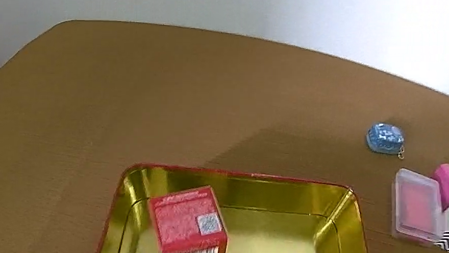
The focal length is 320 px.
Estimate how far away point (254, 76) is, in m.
0.416
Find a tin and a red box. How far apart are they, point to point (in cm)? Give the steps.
Tin: pixel (352, 233), depth ≈ 24.0 cm
Red box: pixel (189, 228), depth ≈ 21.6 cm
Difference across the image ≈ 12.8 cm
Depth difference = 24.0 - 21.6 = 2.4 cm
Straight-line distance = √(difference across the image² + depth difference²) = √(12.8² + 2.4²) = 13.0 cm
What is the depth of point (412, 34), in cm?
38.3
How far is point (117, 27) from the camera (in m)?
0.495
